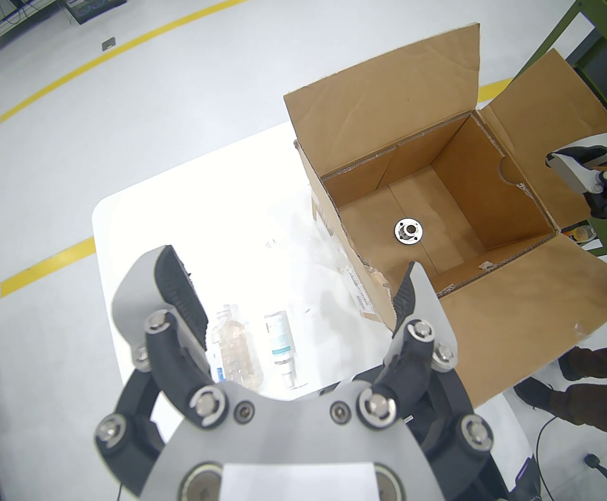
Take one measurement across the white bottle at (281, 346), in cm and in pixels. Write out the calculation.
Actual span ≈ 14.4 cm
Edges: (274, 313), (291, 387)
Apparent span = √((291 - 274)² + (387 - 313)²) = 76 px
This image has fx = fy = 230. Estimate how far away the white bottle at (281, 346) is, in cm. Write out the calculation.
Distance = focal length × actual span / apparent span = 230 × 14.4 / 76 = 43.6 cm
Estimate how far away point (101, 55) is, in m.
1.336
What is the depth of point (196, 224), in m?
0.530
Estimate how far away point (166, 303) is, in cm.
9.0
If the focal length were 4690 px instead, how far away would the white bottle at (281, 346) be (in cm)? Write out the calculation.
Distance = focal length × actual span / apparent span = 4690 × 14.4 / 76 = 888.6 cm
